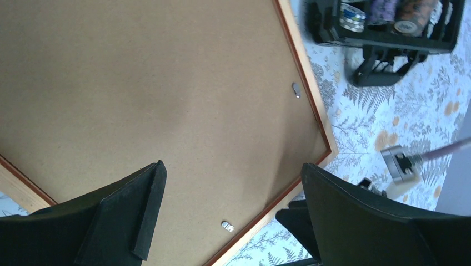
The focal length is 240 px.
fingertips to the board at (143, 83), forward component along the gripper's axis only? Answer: about 11.1 cm
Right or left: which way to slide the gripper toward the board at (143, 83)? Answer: left
